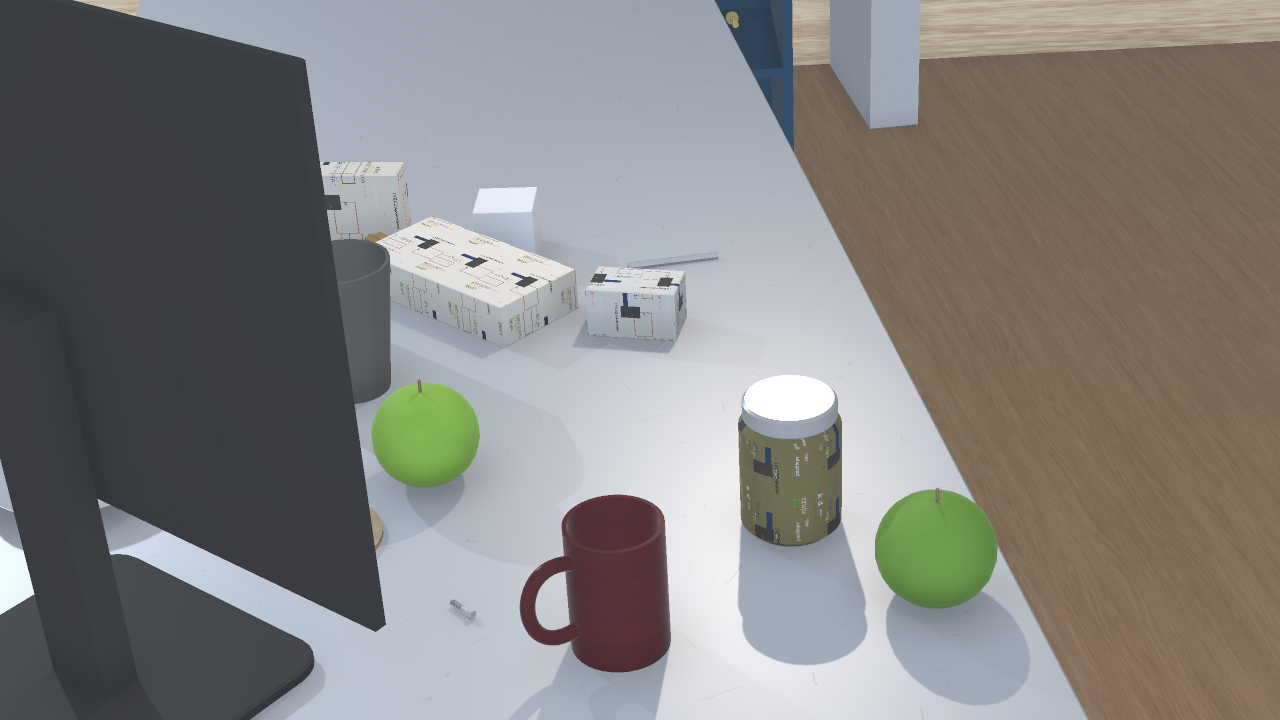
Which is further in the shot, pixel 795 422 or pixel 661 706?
pixel 795 422

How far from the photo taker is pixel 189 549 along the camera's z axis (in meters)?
1.366

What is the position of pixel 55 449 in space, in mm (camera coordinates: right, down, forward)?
(-344, 53, 1118)

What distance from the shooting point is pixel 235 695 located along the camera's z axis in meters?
1.202

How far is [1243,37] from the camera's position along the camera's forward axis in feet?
13.345

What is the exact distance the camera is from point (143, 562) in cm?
133.7

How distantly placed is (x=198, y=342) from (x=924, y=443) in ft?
2.054

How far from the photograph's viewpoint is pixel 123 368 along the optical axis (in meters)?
1.074

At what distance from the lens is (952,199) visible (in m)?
3.451

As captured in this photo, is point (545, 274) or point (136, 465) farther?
point (545, 274)

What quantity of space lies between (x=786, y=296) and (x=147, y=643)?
25.89 inches

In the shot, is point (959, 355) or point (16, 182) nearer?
point (16, 182)

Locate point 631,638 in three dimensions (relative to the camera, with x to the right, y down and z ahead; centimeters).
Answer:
(-0.5, 17.7, 120.7)

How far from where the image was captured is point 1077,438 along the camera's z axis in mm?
2721

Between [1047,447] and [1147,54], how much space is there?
1.624 meters

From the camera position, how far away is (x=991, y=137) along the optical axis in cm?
369.2

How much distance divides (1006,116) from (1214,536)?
4.832 ft
